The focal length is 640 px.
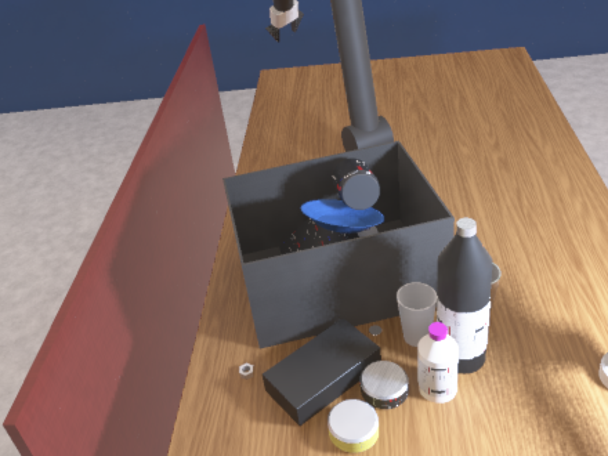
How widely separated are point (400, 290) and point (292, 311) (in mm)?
208

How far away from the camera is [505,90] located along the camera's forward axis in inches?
79.43

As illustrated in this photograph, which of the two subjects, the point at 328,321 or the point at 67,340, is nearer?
the point at 67,340

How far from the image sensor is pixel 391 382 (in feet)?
3.78

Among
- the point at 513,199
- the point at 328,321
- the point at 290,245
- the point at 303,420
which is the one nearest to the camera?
the point at 303,420

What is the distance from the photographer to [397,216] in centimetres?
155.2

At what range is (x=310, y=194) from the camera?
4.785 feet

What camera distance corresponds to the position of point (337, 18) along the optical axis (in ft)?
4.91

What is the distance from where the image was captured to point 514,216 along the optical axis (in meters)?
1.53

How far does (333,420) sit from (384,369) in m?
0.14

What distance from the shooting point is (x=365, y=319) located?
1305 mm

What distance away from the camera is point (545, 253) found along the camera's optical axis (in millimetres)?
1418

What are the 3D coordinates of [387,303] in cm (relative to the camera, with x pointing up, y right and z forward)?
(-14.8, 16.5, 129.1)

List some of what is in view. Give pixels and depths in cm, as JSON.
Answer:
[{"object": "box", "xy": [319, 371], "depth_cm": 116.9}, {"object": "can", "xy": [353, 426], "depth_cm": 109.0}, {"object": "jar", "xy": [355, 184], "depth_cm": 129.8}, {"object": "plate", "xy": [342, 216], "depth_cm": 134.7}]

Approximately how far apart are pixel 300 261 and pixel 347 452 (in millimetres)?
331

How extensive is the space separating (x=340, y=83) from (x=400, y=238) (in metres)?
1.12

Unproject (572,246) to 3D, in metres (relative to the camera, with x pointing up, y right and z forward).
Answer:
(-0.040, 0.583, 1.426)

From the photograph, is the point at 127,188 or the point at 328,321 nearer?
the point at 328,321
